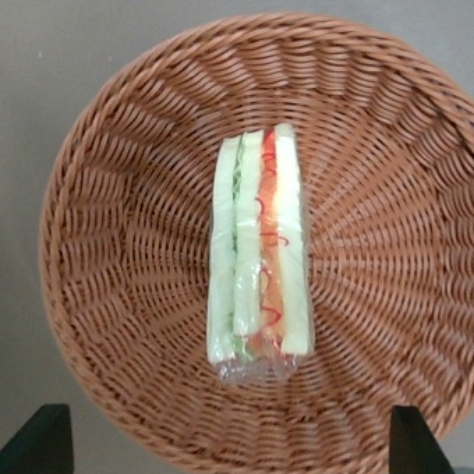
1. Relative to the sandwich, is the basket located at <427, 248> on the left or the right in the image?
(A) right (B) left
(A)
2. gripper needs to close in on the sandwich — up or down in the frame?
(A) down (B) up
(B)
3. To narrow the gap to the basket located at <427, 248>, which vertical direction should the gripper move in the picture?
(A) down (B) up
(B)
